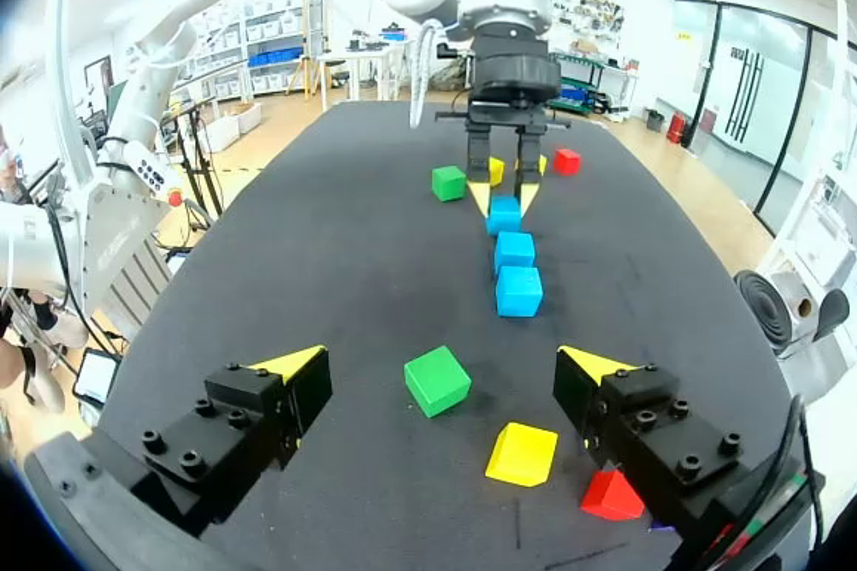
Would it be a mistake to say the yellow cube located at (521, 460) is farther from the camera than the blue cube located at (518, 283)?
Yes
Suppose the red cube located at (567, 163) gets flicked horizontally so it leaves the picture as soon as possible. Does it go left or right?
Right
Would the red cube located at (567, 163) be cut away before the middle if you cropped the photo bit by bit from its left side?
No
After a quarter turn clockwise of the image, which of the red cube located at (567, 163) or the blue cube located at (518, 283) lies closer to the left edge?
The blue cube
If both were the same real size, which would look smaller in the photo: the blue cube located at (518, 283) or the red cube located at (567, 163)?
The red cube
